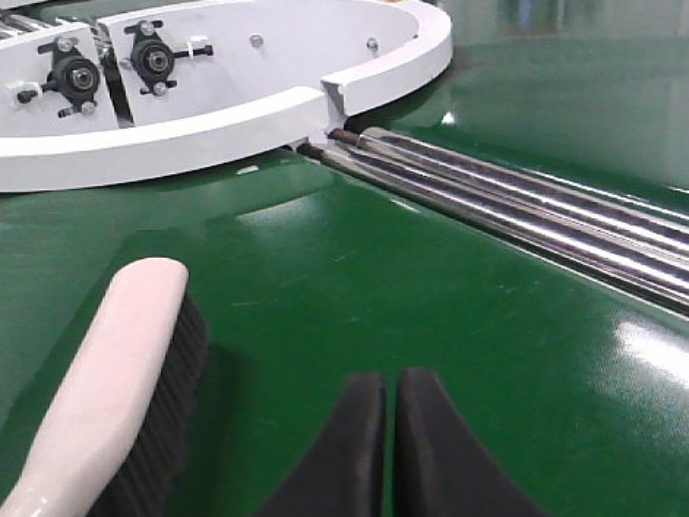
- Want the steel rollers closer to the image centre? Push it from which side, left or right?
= right
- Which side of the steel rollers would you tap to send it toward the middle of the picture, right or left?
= right
